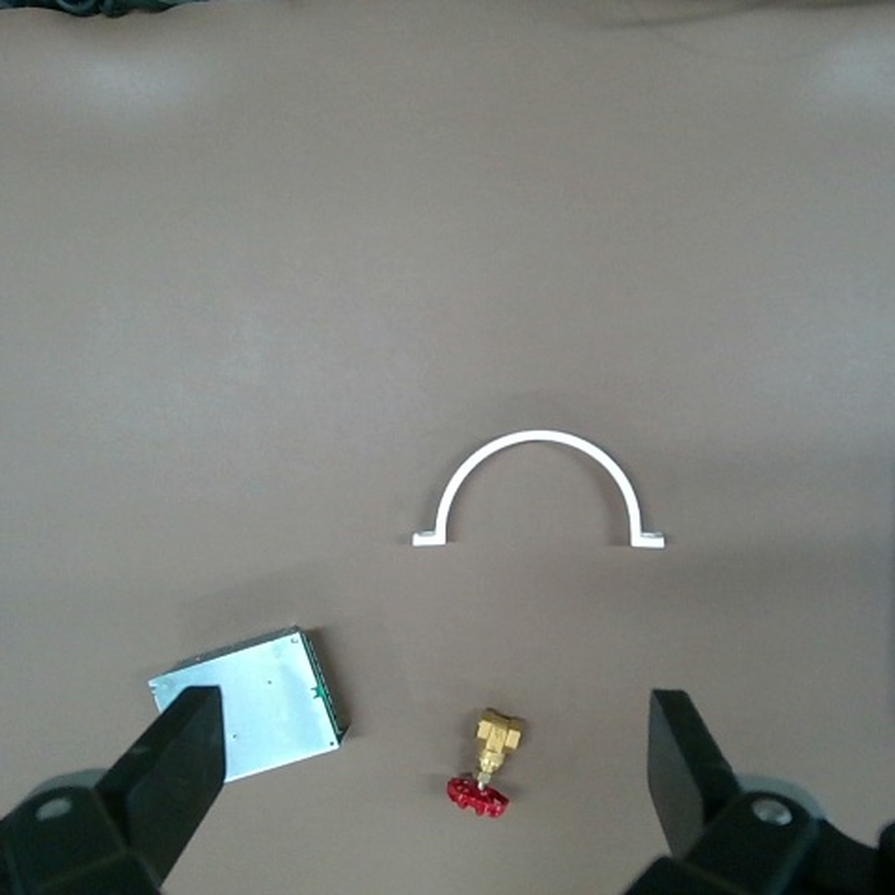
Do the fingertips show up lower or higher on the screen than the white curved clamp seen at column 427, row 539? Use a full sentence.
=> In the picture, the fingertips appear lower than the white curved clamp seen at column 427, row 539.
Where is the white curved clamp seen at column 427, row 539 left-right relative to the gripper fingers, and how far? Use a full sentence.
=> Lining my fingers up with the white curved clamp seen at column 427, row 539 takes a sideways move of 3.3 cm to the left.
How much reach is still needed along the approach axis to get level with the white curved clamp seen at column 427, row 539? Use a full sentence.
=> The along-axis distance from the fingertips to the white curved clamp seen at column 427, row 539 works out to 40.6 cm.
